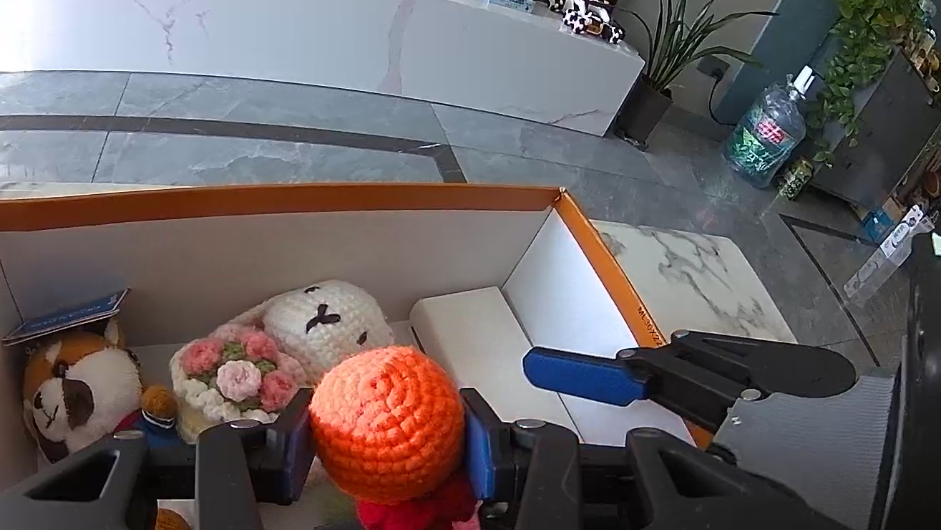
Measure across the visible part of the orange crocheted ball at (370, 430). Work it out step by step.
Real span: about 3.6 cm
Edges: (318, 447), (460, 403)
Span in the image = sqrt((460 - 318)^2 + (447 - 403)^2) = 149 px
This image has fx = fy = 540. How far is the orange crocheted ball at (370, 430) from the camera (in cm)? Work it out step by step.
Depth = focal length * real span / span in the image = 540 * 3.6 / 149 = 13.0 cm
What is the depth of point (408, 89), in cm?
136.0
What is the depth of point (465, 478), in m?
0.125
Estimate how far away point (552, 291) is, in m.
0.303
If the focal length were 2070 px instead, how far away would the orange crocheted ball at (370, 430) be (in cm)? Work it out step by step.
Depth = focal length * real span / span in the image = 2070 * 3.6 / 149 = 50.0 cm
